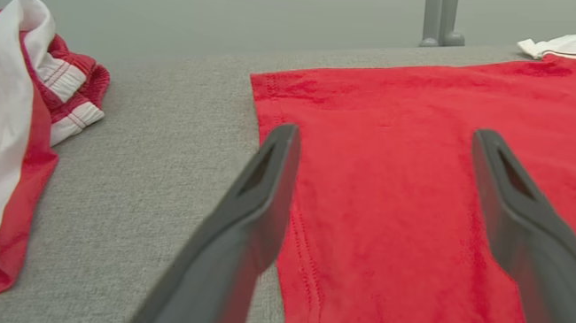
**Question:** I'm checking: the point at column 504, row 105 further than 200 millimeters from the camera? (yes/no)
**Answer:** Yes

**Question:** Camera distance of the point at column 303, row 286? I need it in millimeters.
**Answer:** Somewhere near 209 millimeters.

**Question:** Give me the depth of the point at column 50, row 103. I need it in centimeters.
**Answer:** It's roughly 31.4 centimeters from the lens.

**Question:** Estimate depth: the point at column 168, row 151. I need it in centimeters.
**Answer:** It's about 30.5 centimeters away.

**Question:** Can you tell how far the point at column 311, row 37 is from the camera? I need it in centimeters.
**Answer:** 72.1 centimeters, roughly.

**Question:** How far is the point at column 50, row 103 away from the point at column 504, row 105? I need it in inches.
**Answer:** Looks like 12.5 inches.

